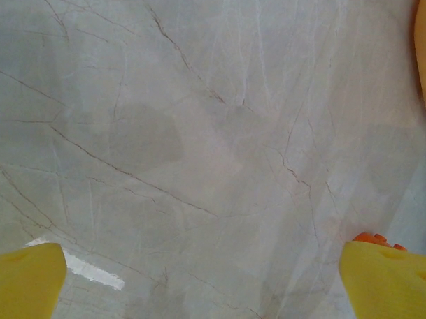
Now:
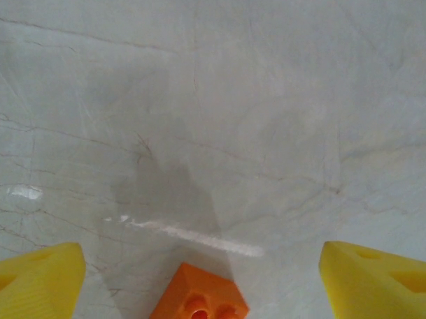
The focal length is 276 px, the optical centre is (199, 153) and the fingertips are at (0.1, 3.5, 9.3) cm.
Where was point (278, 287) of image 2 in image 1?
out of view
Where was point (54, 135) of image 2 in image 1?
[106, 261]
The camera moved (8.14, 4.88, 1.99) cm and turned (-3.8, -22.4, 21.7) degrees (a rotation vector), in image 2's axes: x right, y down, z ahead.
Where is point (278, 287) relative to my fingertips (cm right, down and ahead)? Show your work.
Match in image 1: out of view, so can't triangulate
Depth by eye ~ 14.6 cm
Right of the camera = (x - centre x) * depth / focal length = (278 - 199) * 14.6 / 276 = 4.2 cm
Down from the camera = (y - centre y) * depth / focal length = (287 - 153) * 14.6 / 276 = 7.1 cm
Offset = (right, down, depth) - fingertips = (4.2, 7.1, 14.6) - (0.1, 3.5, 9.3) = (4.1, 3.6, 5.3) cm
Would closing now pinch that exact spot? no
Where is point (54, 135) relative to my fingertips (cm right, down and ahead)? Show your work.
Match in image 1: (106, 261)
Lens distortion: small
Without the rotation = (106, 261) rotated by (3.8, 22.4, -21.7) degrees = (256, 244)
Disparity in x = 256 - 54 = 202 px
Pixels from centre = 256 - 199 = 57 px
Depth = (focal length * move right - pixels from centre * move ahead) / disparity = (276 * 8.14 - 57 * 1.99) / 202 = (2246.64 - 113.43) / 202 = 2133.21 / 202 = 10.6 cm
Right of the camera = (x - centre x) * depth / focal length = (54 - 199) * 10.6 / 276 = -5.6 cm
Down from the camera = (y - centre y) * depth / focal length = (135 - 153) * 10.6 / 276 = -0.7 cm
Offset = (right, down, depth) - fingertips = (-5.6, -0.7, 10.6) - (0.1, 3.5, 9.3) = (-5.7, -4.2, 1.3) cm
Would closing now pinch that exact spot? no
